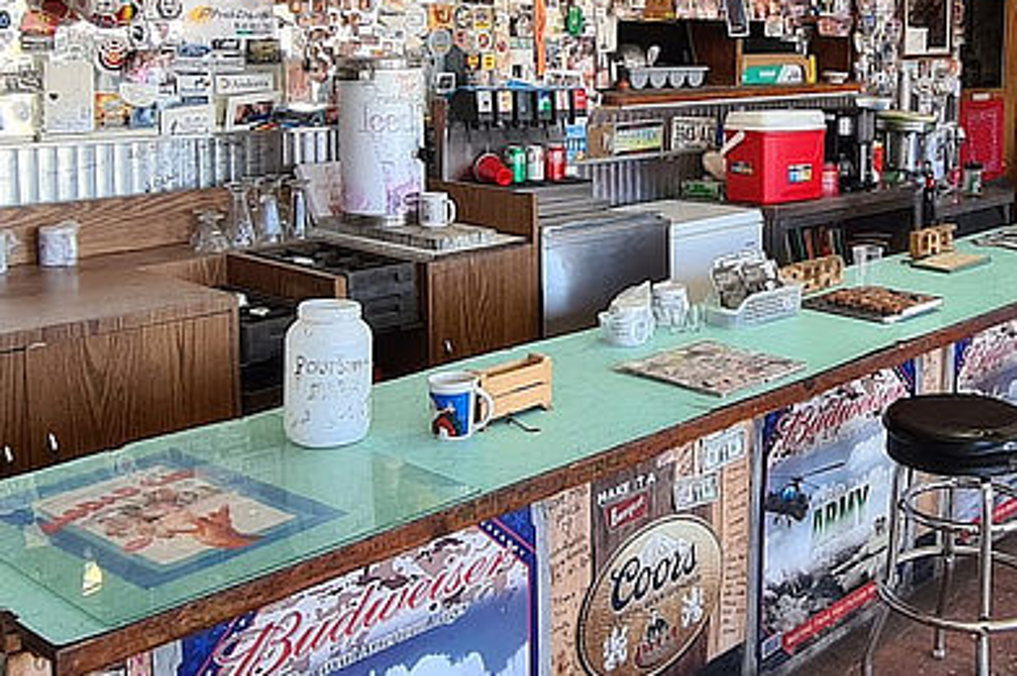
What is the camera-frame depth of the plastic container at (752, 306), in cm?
317.5
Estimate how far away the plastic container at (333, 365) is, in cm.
214.6
